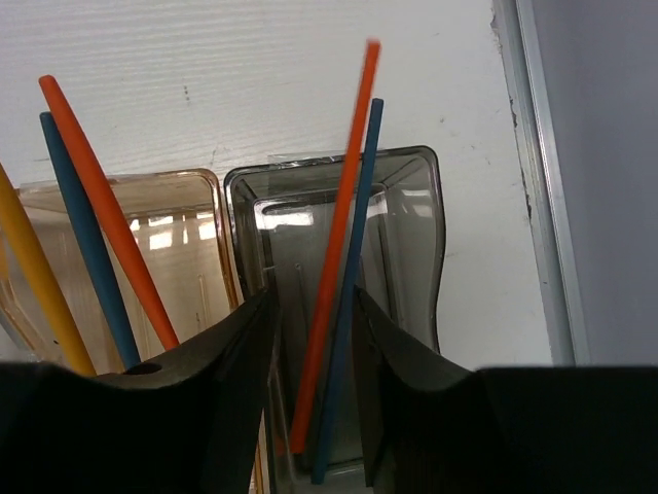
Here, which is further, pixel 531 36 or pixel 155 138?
pixel 531 36

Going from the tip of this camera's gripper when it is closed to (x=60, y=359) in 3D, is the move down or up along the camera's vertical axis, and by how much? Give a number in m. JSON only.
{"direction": "down", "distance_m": 0.026}

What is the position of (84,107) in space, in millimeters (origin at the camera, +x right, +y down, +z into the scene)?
(-122, -72, 198)

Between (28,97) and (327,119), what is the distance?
148 millimetres

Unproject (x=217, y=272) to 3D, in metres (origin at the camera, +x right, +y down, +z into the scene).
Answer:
(-0.057, 0.010, 0.206)

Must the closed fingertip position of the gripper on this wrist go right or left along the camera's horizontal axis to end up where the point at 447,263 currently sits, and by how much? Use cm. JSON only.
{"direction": "right", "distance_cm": 7.1}

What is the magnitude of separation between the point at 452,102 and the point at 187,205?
151mm

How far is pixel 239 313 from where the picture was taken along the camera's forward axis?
0.115m

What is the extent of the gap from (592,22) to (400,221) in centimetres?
16.0

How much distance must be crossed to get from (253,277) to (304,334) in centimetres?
5.4

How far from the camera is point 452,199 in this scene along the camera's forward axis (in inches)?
8.67

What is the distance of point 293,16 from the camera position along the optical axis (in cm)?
20.9

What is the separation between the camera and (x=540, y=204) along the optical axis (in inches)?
9.24

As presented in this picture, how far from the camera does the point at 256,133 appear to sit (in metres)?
0.208

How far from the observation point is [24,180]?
0.642 ft

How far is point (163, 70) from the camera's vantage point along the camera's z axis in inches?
7.95

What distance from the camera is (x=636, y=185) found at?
220 mm

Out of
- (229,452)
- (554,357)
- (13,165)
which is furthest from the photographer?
(554,357)

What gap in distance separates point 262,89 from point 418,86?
0.084 m

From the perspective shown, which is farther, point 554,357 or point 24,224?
point 554,357

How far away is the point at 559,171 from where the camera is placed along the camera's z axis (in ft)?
0.810

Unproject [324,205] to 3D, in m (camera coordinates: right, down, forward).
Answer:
(-0.003, -0.025, 0.210)

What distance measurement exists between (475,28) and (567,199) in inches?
4.74

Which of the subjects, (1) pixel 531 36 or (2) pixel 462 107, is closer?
(2) pixel 462 107

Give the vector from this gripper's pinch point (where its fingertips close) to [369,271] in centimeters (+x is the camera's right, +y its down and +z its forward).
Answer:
(2.8, -0.7, 6.4)

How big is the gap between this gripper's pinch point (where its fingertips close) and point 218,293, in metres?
0.076

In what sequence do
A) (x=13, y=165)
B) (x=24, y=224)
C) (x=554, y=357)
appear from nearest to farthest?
(x=24, y=224) < (x=13, y=165) < (x=554, y=357)
